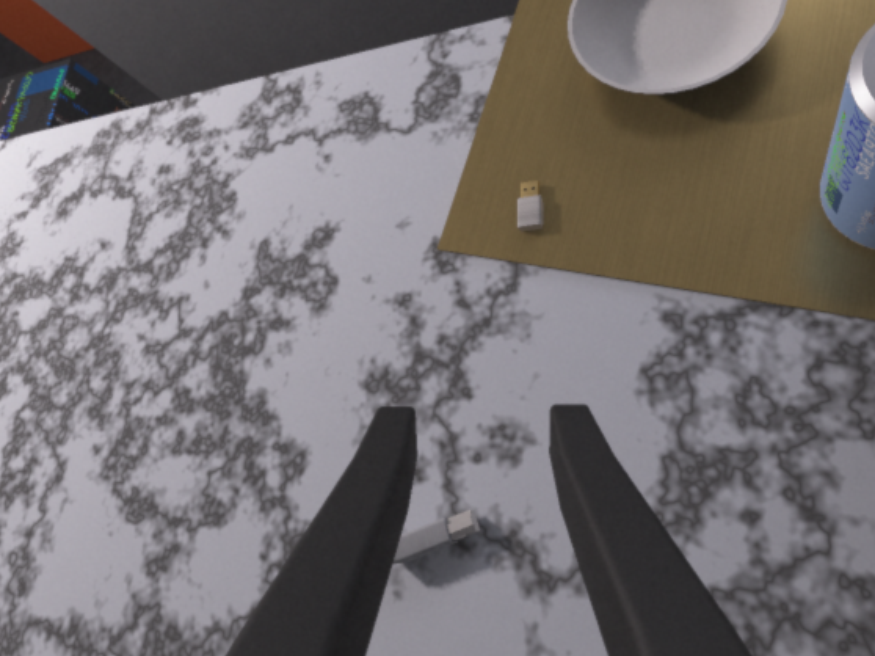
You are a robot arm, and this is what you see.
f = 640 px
Estimate the left/right move needed to align the gripper with the plug. Use cm.
left 2.5
How far left or right should I steer the arm to line up with the surface at (830, 302) in cm?
right 18.5
Should you shift left or right to be lined up with the USB stick?
right
In your own frame, how far and which ways do you need to move to touch the bowl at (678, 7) in cm?
right 13.4; up 12.8; forward 33.7
distance left right from fingers to the surface at (762, 360) in cm?
right 15.1
How far forward must the end effector still travel before its fingertips draw even with the USB stick in cm? Just the number.
27.9
What's the along-axis gap between the gripper tips and the plug in cm? Just the number.
17.0
